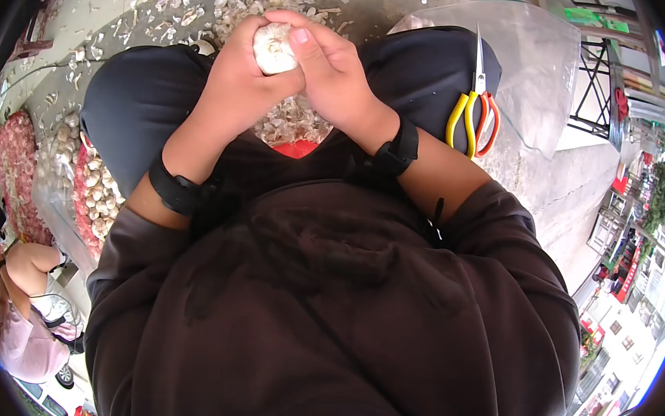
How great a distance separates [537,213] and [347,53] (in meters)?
1.782

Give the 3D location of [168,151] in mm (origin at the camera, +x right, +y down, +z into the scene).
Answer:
(-152, -51, 181)

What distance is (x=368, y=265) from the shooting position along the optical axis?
0.579 ft

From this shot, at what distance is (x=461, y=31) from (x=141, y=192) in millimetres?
430

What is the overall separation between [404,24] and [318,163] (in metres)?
0.471

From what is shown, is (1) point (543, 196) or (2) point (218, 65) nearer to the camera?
(2) point (218, 65)

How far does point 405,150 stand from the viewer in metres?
0.226

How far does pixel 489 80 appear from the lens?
0.233m

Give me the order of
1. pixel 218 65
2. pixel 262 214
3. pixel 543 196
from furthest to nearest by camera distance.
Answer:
pixel 543 196, pixel 262 214, pixel 218 65

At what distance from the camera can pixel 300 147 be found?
667 mm

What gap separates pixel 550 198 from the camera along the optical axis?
117.5 centimetres

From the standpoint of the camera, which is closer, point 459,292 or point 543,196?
point 459,292

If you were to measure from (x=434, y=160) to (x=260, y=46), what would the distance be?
0.679ft

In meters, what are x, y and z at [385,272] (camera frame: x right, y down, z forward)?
(0.040, 0.050, 0.176)

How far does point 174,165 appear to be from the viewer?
0.185 metres

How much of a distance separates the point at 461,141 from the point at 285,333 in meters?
0.305

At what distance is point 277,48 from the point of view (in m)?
0.164

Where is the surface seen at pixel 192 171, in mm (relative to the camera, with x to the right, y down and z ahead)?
(-132, -34, 198)

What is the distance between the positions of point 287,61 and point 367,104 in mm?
83

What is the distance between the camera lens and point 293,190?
27.2 cm

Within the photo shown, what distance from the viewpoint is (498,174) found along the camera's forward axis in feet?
3.127

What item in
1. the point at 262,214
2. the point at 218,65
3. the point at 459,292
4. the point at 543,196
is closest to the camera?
the point at 459,292

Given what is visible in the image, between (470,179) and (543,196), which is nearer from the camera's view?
(470,179)
